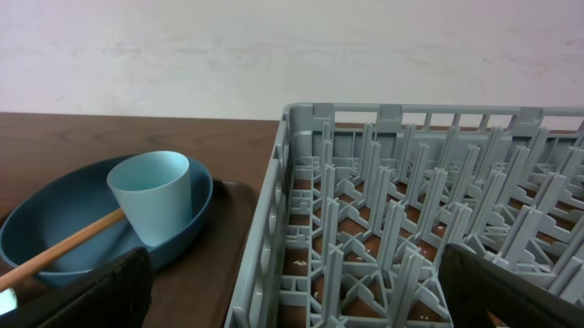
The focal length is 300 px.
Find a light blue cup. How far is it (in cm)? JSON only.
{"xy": [149, 180], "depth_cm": 31.9}
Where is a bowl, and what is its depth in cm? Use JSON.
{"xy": [69, 204], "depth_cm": 34.3}
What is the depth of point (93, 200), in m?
0.364
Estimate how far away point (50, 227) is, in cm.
31.6
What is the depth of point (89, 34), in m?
0.576
